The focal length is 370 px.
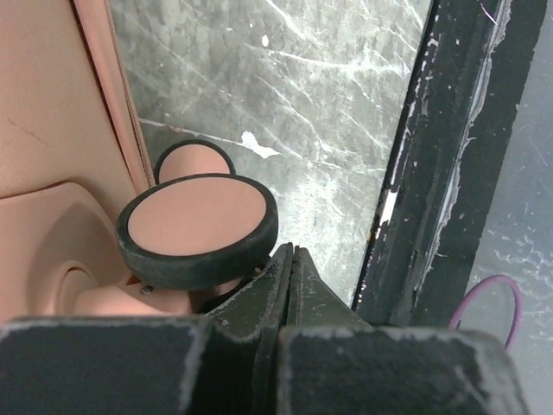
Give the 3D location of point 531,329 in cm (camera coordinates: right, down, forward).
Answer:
(29.7, 14.2, 40.4)

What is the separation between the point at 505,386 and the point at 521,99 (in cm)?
41.2

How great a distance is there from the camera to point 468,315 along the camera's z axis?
381mm

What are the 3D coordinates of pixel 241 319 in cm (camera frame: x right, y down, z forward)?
(-0.7, 2.4, 7.9)

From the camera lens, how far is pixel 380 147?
334 mm

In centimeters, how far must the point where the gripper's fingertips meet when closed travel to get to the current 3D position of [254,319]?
7.1

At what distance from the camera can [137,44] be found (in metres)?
0.283

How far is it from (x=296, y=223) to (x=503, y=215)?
0.223m

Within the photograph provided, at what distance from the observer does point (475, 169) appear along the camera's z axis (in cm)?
35.3

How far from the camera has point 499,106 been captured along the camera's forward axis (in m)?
0.347

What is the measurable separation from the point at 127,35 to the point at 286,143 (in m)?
0.142

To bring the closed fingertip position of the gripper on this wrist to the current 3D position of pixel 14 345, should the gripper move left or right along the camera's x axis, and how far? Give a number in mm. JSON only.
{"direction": "left", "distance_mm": 31}

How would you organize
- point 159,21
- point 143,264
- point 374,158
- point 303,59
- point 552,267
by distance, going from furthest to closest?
1. point 552,267
2. point 374,158
3. point 303,59
4. point 159,21
5. point 143,264

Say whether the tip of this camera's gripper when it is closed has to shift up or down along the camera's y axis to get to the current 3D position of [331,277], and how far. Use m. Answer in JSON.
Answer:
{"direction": "down", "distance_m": 0.048}

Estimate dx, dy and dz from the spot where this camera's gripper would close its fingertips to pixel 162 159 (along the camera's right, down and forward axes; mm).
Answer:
(-82, -50, 105)

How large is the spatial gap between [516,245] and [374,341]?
0.429m

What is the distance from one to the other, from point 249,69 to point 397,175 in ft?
0.528

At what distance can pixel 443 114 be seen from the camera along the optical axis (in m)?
0.339

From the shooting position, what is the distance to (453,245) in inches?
14.23

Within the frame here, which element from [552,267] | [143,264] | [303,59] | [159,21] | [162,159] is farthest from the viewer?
[552,267]

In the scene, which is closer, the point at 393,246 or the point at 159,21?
the point at 159,21

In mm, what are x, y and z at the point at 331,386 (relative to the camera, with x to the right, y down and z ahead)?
(5, 15, 30)

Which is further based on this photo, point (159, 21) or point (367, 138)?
point (367, 138)

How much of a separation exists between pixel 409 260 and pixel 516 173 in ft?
0.479

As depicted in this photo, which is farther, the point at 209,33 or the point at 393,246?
the point at 393,246

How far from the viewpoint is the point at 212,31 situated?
291mm

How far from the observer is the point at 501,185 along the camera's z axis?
14.28 inches
